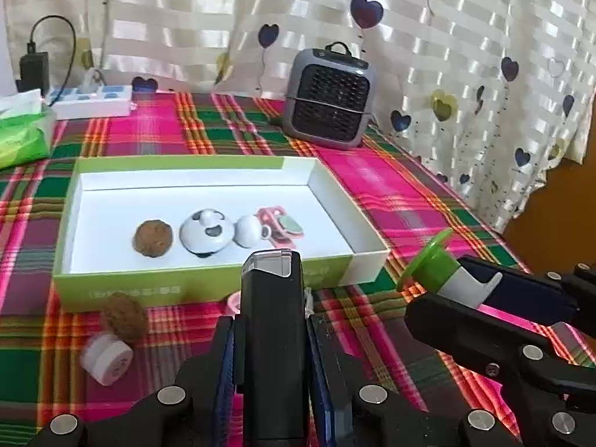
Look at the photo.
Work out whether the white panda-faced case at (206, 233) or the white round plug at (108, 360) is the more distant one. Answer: the white panda-faced case
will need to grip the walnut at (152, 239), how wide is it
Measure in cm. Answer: 2.8 cm
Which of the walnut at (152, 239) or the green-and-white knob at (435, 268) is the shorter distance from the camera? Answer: the green-and-white knob
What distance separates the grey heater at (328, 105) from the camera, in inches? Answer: 17.9 in
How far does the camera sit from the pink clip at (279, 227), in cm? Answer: 29.0 cm
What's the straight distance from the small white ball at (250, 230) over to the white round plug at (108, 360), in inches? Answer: 5.9 in
